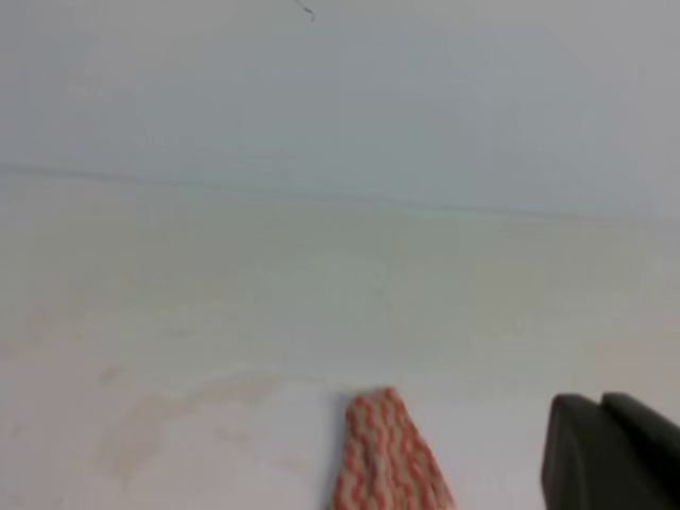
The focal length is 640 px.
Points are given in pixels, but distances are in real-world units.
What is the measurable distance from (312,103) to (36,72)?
27.1cm

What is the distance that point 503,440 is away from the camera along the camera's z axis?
46.7cm

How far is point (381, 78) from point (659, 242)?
0.965 feet

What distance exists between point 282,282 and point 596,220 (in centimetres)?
30.3

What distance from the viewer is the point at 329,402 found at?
49.1cm

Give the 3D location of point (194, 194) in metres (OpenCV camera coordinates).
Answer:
(-0.136, -0.080, 0.659)

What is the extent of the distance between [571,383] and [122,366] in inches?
13.80

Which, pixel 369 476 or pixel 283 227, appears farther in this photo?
pixel 283 227

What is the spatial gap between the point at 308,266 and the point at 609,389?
26.6 centimetres

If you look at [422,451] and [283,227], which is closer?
[422,451]

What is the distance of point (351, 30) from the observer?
20.62 inches

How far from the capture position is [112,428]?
481mm

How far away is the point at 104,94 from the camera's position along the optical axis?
62.4 cm

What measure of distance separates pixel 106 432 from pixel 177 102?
30.9cm

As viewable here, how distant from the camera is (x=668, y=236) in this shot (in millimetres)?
599

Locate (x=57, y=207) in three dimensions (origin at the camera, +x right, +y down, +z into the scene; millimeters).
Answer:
(-271, -66, 652)

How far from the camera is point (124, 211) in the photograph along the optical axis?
645mm

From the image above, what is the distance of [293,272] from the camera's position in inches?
22.88

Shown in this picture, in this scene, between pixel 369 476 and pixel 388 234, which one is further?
pixel 388 234

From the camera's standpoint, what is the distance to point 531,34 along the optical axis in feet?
1.649

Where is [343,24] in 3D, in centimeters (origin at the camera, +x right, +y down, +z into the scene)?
(1.2, -20.0, 52.1)
